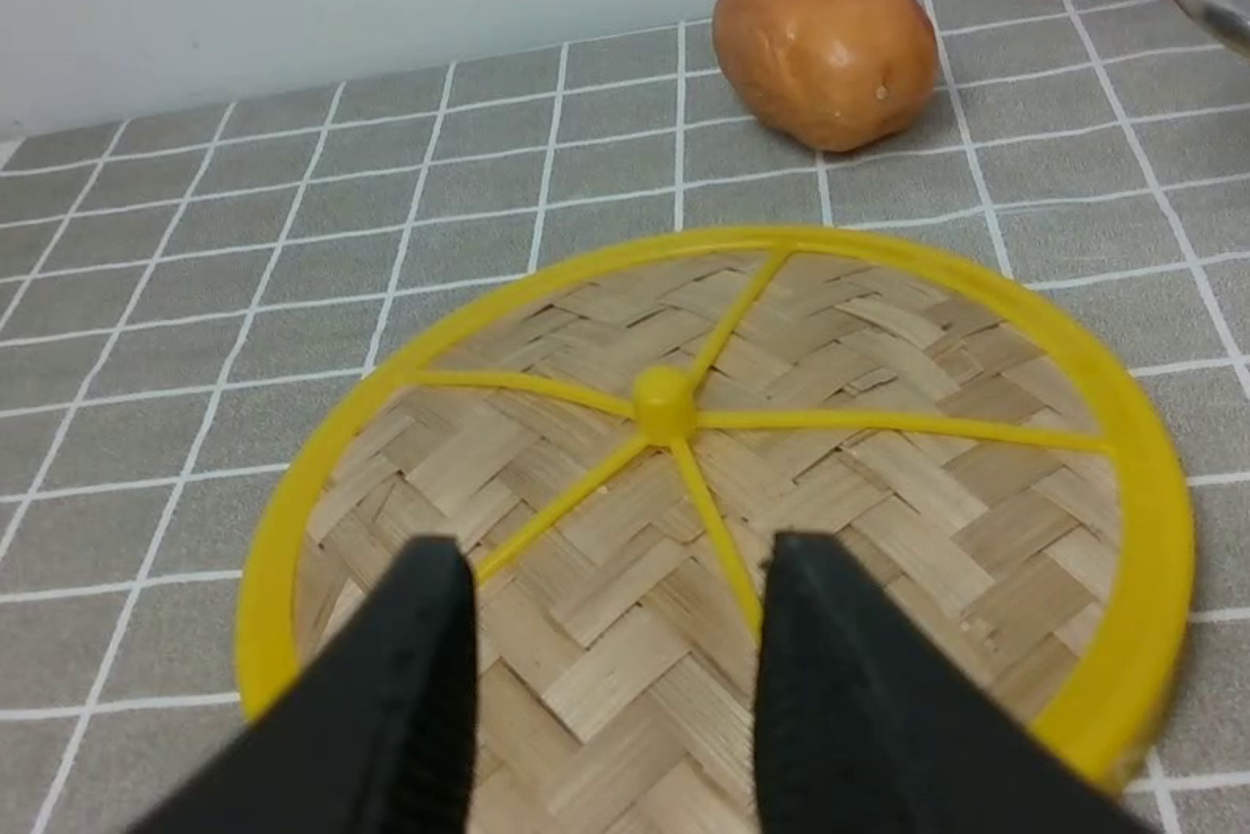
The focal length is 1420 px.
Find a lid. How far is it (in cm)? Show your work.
Pixel: (831, 393)
Edge pixels: (256, 530), (1195, 530)
Span in the image = 1195 − 256 = 939 px
Actual span ≈ 21.7 cm
Distance = focal length × actual span ÷ span in the image = 1420 × 21.7 ÷ 939 = 32.8 cm
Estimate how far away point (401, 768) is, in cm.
8.2
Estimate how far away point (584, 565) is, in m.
0.302
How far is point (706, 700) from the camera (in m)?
0.275
